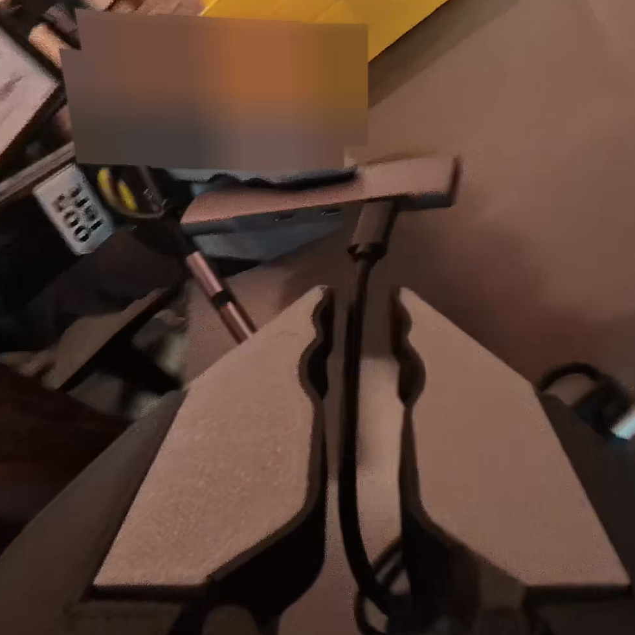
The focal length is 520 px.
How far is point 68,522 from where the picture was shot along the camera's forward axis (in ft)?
0.24

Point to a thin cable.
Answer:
(351, 426)

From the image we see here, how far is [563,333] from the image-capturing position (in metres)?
0.21

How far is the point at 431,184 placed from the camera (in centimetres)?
16.9

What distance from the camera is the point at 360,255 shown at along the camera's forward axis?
0.16m

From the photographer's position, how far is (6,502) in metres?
0.39

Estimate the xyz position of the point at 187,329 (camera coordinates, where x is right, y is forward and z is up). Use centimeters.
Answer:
(-9.5, 40.6, -1.1)

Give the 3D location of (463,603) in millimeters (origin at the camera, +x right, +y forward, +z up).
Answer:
(20, 68, -39)

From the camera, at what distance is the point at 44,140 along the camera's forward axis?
2.857ft

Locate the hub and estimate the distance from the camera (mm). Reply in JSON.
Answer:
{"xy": [322, 197], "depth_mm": 185}

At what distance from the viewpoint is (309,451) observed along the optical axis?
82 mm

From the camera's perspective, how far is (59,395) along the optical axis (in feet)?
1.59

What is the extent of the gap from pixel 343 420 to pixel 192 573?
0.324ft
